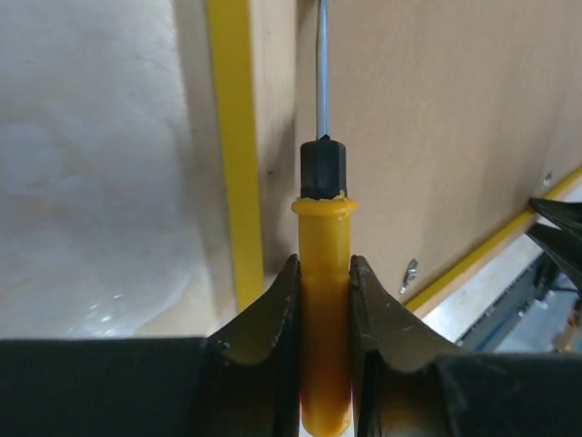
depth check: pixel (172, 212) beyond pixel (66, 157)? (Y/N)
Y

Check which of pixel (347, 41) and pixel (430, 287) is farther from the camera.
Looks like pixel (430, 287).

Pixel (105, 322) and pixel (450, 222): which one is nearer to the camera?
Closer: pixel (105, 322)

